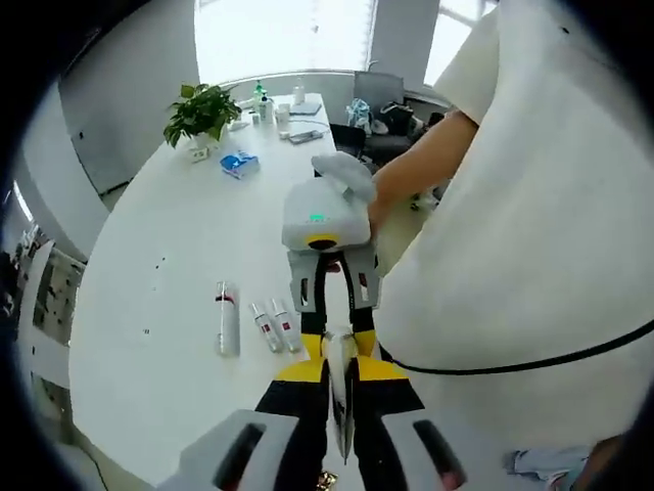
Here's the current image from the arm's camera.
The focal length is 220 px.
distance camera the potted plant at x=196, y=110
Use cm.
59.1 cm
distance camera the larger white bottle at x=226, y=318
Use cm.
40.3 cm
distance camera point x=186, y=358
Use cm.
36.7 cm
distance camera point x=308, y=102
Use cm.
119.5 cm
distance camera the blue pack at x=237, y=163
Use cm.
66.1 cm
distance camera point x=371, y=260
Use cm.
20.7 cm
